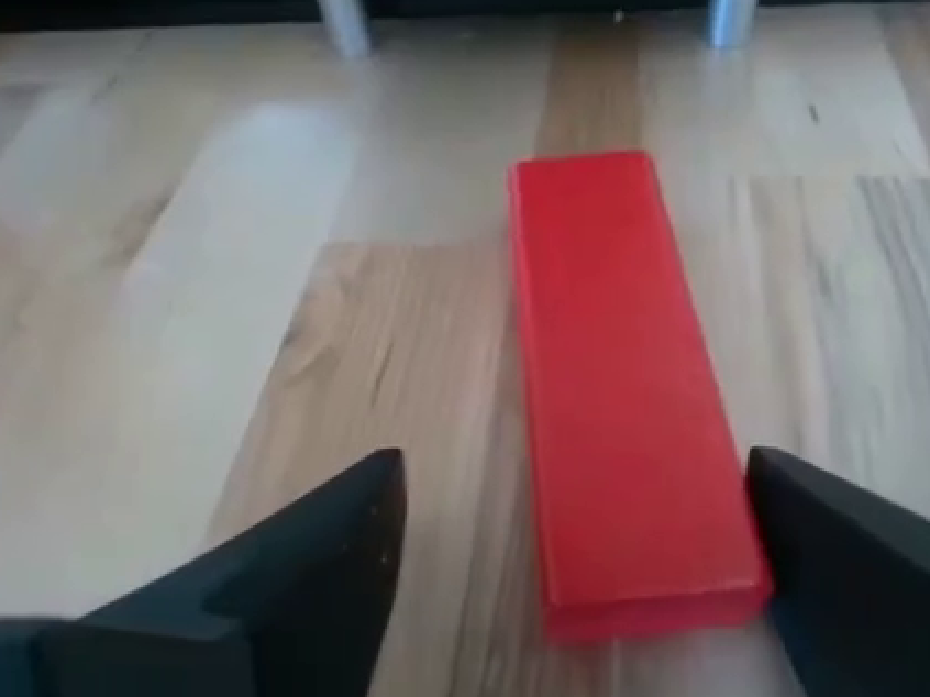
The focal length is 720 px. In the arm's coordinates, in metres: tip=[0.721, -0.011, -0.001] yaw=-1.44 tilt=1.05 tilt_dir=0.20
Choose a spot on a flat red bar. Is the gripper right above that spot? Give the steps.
Flat red bar: at (632, 410)
Where the gripper would land: (580, 481)
Offset right in the image: about 0.009 m
Offset up in the image: about 0.006 m
Image right, in the arm's axes = (cos(yaw), sin(yaw)) = (cos(-1.44), sin(-1.44)) = (0.130, -0.991)
Image up, in the arm's axes = (-sin(yaw), cos(yaw)) = (0.991, 0.130)
Move = offset right * image right + offset up * image up = 0.009 * (0.130, -0.991) + 0.006 * (0.991, 0.130) = (0.007, -0.008) m
Goal = tip + move = (0.721, -0.011) + (0.007, -0.008) = (0.728, -0.019) m
Length of the move = sqrt(0.007^2 + (-0.008)^2) = 0.011 m
Lined up (within 0.02 m)? 0.011 < 0.02, so yes
